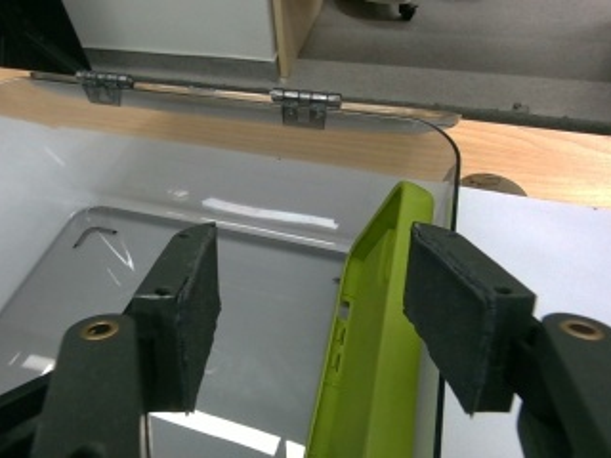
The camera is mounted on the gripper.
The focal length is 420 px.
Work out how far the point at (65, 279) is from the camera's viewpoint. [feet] 0.8 feet
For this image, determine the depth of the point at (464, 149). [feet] 1.1 feet
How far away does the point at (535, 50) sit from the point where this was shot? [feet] 4.9 feet
